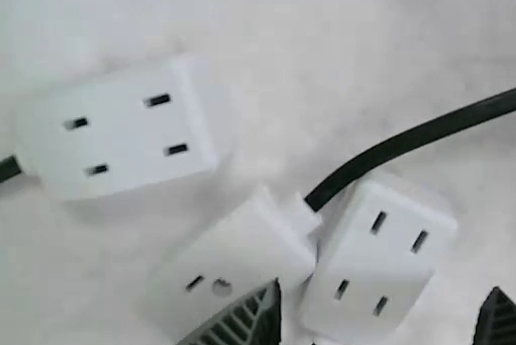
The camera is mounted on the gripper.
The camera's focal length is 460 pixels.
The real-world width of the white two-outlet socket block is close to 31 mm.
